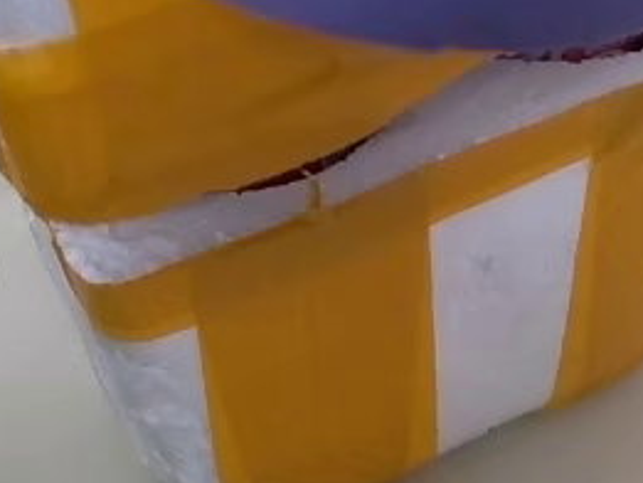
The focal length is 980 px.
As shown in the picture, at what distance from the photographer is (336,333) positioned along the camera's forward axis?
7.64 inches

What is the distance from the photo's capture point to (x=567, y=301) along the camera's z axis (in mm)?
226

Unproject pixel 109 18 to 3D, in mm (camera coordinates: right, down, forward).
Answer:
(-27, -28, 120)

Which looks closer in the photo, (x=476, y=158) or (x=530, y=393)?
(x=476, y=158)

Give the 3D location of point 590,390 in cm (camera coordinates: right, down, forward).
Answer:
(6.7, 3.8, 26.1)

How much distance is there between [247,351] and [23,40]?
0.084 m

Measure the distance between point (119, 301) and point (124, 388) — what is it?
0.108ft

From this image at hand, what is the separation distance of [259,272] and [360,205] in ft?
0.070

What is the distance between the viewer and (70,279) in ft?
0.556

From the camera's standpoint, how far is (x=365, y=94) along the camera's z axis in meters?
0.151

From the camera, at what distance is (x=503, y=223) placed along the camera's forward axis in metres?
0.197

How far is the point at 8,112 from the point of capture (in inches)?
5.02

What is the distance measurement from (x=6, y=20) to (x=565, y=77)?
0.106 m

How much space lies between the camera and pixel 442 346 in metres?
0.213

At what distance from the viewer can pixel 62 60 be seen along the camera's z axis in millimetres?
122

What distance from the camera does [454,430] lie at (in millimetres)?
238

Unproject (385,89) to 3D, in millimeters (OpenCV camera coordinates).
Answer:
(10, -23, 152)

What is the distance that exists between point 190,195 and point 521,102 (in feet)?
0.215

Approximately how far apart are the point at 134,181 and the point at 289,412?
79 millimetres
